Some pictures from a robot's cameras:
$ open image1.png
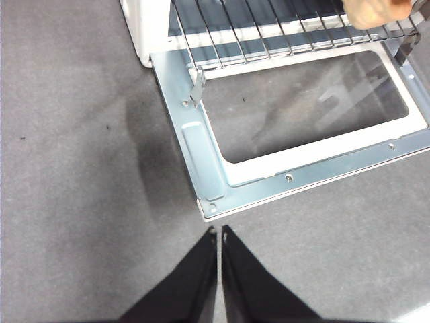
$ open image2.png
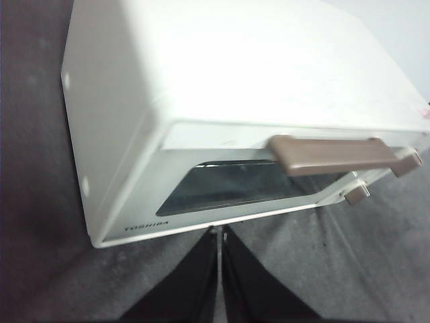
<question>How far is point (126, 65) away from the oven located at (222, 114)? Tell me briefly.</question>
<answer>roughly 2.5 inches</answer>
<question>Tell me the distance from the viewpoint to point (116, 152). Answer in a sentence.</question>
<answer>Its depth is about 7.6 inches.</answer>
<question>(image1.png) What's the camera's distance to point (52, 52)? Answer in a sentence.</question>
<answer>I'd say 12.2 inches.</answer>
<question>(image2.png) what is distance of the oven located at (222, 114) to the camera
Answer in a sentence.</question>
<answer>The camera is 6.2 inches from the oven located at (222, 114).</answer>
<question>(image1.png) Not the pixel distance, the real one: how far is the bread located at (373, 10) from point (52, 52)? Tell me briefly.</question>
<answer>approx 12.2 inches</answer>
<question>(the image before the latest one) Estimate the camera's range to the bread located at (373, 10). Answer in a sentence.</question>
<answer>It's about 10.8 inches away.</answer>
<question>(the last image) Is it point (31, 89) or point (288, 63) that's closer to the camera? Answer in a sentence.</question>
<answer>Point (288, 63) is nearer the lens.</answer>
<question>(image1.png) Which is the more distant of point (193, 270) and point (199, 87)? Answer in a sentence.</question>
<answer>I'd go with point (199, 87).</answer>
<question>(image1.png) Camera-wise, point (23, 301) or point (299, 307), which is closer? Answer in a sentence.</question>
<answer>I'd say point (299, 307).</answer>
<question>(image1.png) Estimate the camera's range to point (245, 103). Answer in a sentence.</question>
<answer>That's 13.3 inches.</answer>
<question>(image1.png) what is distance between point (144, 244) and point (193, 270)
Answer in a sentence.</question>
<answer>The distance is about 7.7 inches.</answer>
